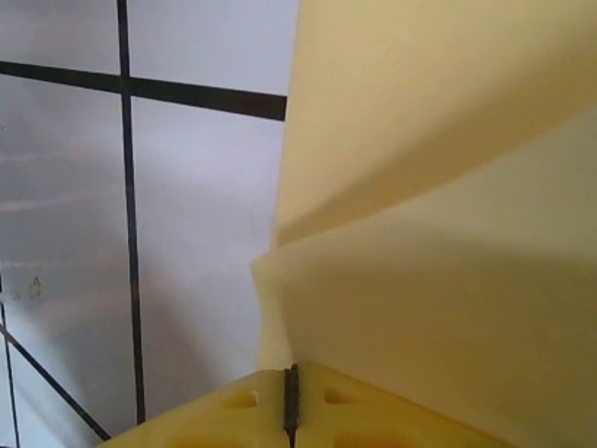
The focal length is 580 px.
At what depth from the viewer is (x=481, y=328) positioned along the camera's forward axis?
7.0 centimetres

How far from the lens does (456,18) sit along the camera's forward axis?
0.07 meters

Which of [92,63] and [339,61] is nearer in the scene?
[339,61]

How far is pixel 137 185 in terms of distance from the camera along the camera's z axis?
12.4cm

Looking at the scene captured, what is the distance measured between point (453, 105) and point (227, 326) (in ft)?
0.21

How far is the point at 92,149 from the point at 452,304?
9.8 centimetres

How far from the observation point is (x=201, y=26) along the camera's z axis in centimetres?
9.8

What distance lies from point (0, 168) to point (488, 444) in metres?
0.17

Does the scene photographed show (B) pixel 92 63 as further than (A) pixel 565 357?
Yes

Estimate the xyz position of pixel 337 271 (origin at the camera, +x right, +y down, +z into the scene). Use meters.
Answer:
(0.006, 0.007, 0.084)

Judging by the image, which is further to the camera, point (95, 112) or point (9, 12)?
point (9, 12)

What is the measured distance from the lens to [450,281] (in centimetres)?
7.1

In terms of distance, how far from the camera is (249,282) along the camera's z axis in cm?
10.3

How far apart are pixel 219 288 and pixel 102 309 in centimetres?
5.4

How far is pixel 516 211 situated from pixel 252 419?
4.1cm

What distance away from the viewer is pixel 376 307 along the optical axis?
0.264ft

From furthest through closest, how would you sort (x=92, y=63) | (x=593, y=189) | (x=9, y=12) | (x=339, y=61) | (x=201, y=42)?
(x=9, y=12)
(x=92, y=63)
(x=201, y=42)
(x=339, y=61)
(x=593, y=189)

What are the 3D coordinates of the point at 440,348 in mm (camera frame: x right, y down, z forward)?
(18, 16, 75)

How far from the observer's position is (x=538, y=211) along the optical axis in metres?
0.06

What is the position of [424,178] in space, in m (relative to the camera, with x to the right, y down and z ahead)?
(0.015, -0.006, 0.071)

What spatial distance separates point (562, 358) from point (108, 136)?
0.10m

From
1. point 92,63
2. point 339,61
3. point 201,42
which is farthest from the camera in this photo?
point 92,63

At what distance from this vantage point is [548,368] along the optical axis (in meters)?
0.07
